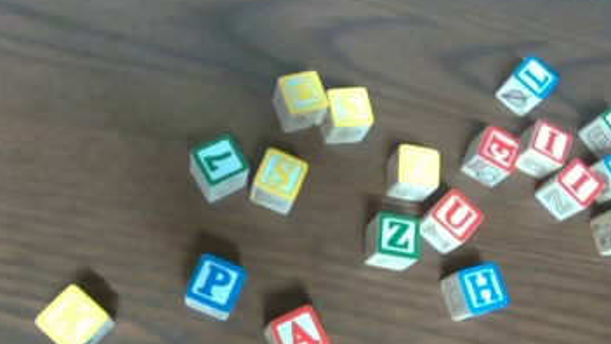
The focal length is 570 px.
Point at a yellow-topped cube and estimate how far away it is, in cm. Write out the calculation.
Pixel: (301, 101)
Endpoints: (292, 75), (307, 127)
Size in pixels = √((307 - 292)² + (127 - 75)²) = 54 px
Actual size ≈ 3.9 cm
Distance from the camera = focal length · actual size / size in pixels = 570 · 3.9 / 54 = 41.2 cm
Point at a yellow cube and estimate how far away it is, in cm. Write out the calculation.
Pixel: (77, 322)
Endpoints: (53, 301), (96, 343)
Size in pixels = √((96 - 53)² + (343 - 301)²) = 60 px
Actual size ≈ 3.5 cm
Distance from the camera = focal length · actual size / size in pixels = 570 · 3.5 / 60 = 33.2 cm
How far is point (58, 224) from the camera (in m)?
0.374
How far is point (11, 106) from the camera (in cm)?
39.4
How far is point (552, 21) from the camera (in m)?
0.511
